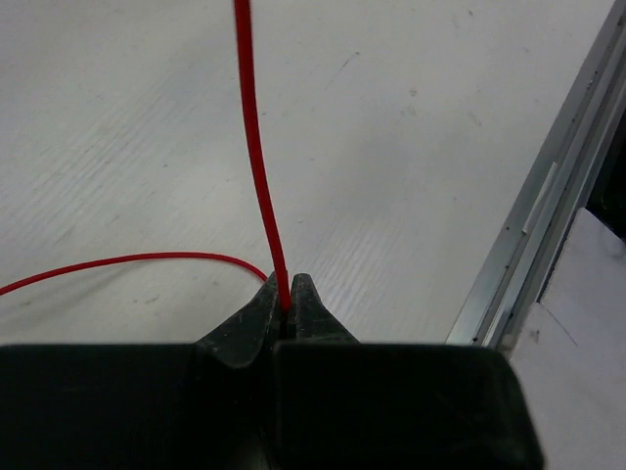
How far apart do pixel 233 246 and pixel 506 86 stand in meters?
0.249

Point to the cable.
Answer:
(255, 147)

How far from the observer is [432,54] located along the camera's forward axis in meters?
0.286

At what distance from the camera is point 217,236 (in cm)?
21.4

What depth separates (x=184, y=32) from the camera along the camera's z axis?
23.5 cm

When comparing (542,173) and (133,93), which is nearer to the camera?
(133,93)

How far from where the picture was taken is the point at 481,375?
0.110ft

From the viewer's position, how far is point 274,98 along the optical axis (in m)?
0.242

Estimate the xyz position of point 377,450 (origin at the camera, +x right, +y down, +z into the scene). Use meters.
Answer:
(0.006, 0.016, 0.030)

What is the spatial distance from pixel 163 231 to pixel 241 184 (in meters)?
0.051

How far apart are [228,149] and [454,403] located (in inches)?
8.45

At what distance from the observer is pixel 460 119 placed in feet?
0.917

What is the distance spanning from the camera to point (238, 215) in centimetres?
22.0

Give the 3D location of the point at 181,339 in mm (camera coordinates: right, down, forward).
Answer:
(-64, 52, 198)

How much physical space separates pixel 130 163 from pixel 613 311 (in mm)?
343

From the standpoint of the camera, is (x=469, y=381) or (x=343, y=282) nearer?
(x=469, y=381)

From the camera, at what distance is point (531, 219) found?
28.0 cm
